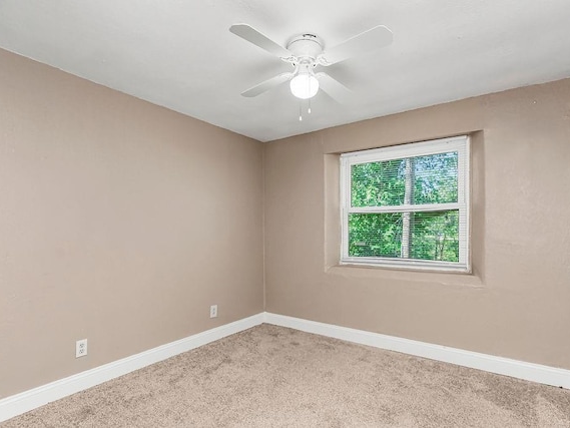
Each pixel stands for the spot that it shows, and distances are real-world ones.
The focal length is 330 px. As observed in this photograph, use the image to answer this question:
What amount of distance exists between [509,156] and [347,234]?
5.62 feet

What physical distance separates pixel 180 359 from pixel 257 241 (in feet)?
5.03

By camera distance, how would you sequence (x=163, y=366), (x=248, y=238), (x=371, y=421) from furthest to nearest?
(x=248, y=238)
(x=163, y=366)
(x=371, y=421)

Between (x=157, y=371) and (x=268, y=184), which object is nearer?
(x=157, y=371)

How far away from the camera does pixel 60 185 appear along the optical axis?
227 cm

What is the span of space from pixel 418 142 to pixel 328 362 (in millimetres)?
2167

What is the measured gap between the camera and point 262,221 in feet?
13.2

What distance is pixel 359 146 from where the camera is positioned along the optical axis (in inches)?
131

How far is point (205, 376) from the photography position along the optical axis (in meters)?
2.53

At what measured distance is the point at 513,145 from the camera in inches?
98.1

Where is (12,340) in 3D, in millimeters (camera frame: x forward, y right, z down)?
(2038, -1642, 762)

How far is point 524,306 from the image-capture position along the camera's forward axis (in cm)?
243

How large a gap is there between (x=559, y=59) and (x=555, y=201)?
97cm

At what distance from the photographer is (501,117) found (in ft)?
8.35

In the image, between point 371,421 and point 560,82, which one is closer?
point 371,421

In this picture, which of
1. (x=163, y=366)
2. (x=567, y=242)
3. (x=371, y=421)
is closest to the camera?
(x=371, y=421)

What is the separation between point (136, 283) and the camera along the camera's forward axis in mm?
2715

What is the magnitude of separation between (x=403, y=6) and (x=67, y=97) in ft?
7.23

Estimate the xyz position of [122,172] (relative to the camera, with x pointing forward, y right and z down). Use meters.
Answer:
(2.63, -1.27, -0.32)

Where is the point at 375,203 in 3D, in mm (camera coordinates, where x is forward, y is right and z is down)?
(3462, 961, -106)

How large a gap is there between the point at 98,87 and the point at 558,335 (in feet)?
12.5

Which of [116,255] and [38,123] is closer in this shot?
[38,123]

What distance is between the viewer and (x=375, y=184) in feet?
11.4
